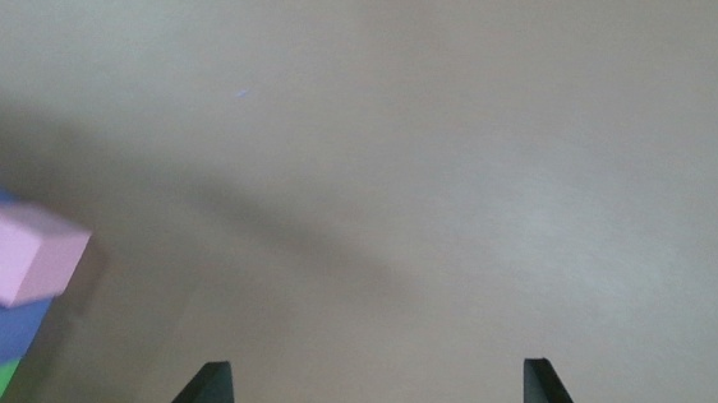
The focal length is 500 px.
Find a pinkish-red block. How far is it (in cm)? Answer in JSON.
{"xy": [41, 244], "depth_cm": 39.0}
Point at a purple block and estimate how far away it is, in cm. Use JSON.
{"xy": [21, 320], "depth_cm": 42.6}
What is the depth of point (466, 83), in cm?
46.3
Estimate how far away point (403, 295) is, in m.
0.455
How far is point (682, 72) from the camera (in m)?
0.465
